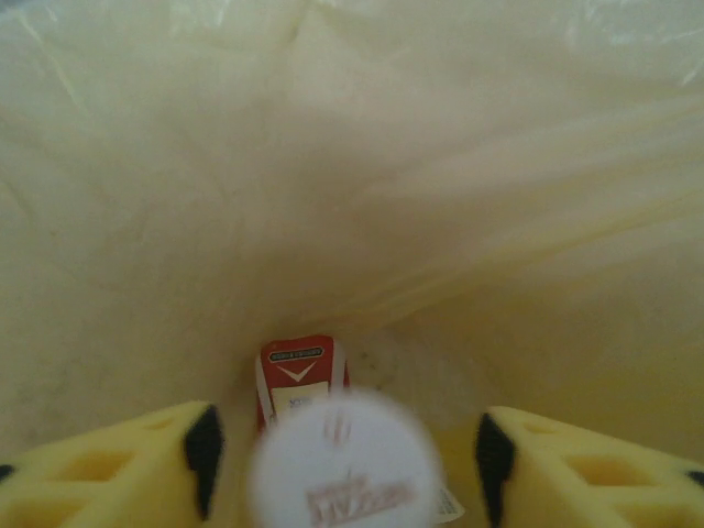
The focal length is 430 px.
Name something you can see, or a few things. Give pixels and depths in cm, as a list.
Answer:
- blurred red-labelled bottle (295,376): 29.8 cm

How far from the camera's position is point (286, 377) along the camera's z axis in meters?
0.30

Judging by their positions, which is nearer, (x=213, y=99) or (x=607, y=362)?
(x=213, y=99)

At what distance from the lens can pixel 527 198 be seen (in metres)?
0.18

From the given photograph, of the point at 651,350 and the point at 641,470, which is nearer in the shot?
the point at 641,470

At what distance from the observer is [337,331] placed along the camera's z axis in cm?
32.9

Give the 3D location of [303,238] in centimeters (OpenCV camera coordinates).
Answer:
(-2.2, -1.6, 23.4)

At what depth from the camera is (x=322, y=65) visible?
0.538 ft

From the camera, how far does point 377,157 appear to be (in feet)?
0.64

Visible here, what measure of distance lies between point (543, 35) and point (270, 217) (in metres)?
0.14

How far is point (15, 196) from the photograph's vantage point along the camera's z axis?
0.12 metres

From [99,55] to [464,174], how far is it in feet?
0.47

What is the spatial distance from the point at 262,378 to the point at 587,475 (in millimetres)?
252

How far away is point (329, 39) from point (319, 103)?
0.087 feet

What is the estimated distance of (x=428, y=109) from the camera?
0.18 m

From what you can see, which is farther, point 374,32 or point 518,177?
point 518,177

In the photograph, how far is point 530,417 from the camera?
0.09m

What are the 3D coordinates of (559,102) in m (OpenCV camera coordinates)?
(0.077, -0.059, 0.153)
